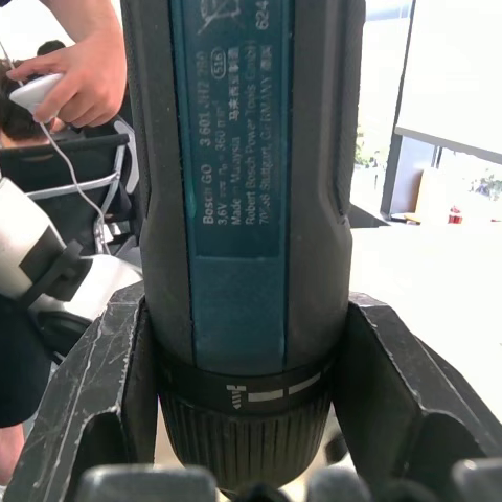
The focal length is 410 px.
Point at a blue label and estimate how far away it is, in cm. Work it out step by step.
Pixel: (230, 42)
Endpoints: (185, 187), (287, 187)
Apparent size = 287 - 185 = 102 px
Real size ≈ 1.5 cm
Depth = focal length · real size / apparent size = 410 · 1.5 / 102 = 6.0 cm
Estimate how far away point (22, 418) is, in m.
0.750
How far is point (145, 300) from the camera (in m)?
0.077
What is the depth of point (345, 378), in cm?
8.0
